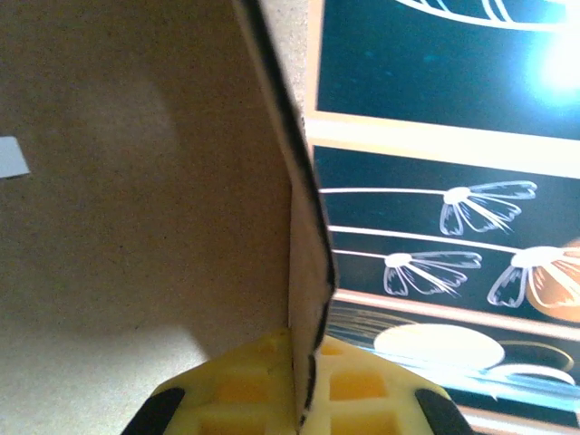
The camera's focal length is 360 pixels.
- Of the spot at (570, 88) and the spot at (460, 409), which has the smaller depth?
= spot at (570, 88)
- Of the spot at (315, 104) and the spot at (400, 328), which has the smaller depth?
= spot at (315, 104)
- Of the spot at (468, 181) and the spot at (465, 64), which has the smaller depth?
= spot at (465, 64)
- Distance, the spot at (465, 64) to the spot at (346, 21) in centimeters? Digits only.
= 10.2
- How much distance lies between the spot at (400, 328) and the spot at (570, 88), point to point in centimeters? Digits only.
= 51.8
- depth from camera for the spot at (346, 21)
I need it in centimeters. Digits only.
= 27.8
- If you measured straight from the spot at (468, 181) to the spot at (315, 104) with a ruler, what would you get in centimeters? Digits only.
= 18.4
